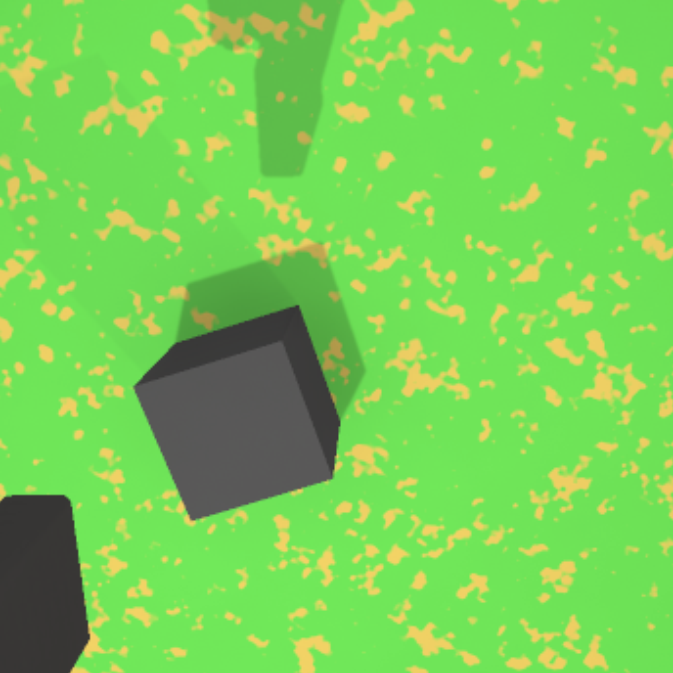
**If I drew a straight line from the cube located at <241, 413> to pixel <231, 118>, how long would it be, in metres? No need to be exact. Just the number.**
0.08

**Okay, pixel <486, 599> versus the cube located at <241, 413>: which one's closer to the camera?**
cube located at <241, 413>

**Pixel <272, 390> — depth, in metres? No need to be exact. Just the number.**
0.18

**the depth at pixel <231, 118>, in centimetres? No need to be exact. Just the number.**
20

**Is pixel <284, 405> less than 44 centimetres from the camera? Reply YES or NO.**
YES

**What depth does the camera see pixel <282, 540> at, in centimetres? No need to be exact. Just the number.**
23

